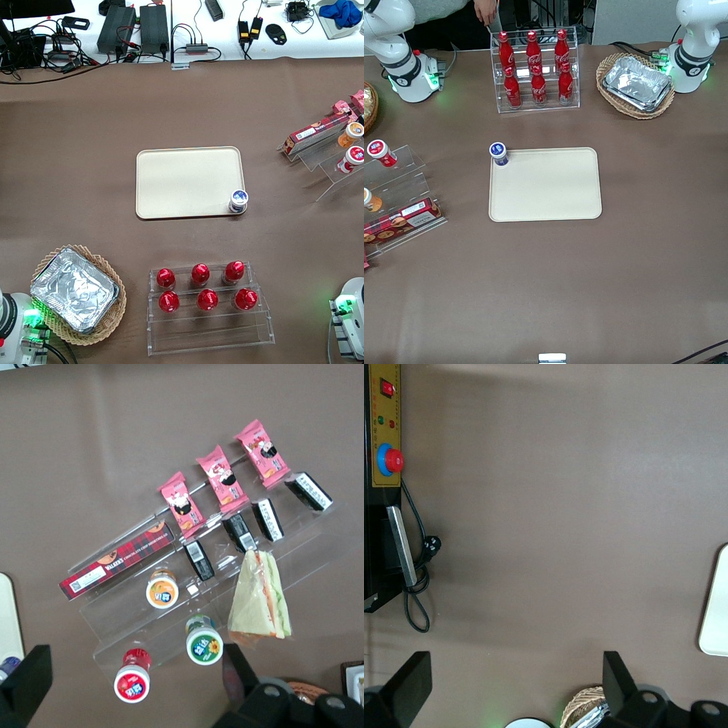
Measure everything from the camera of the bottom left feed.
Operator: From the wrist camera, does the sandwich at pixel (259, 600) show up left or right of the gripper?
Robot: right
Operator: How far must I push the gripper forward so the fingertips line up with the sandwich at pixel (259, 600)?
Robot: 0.270 metres
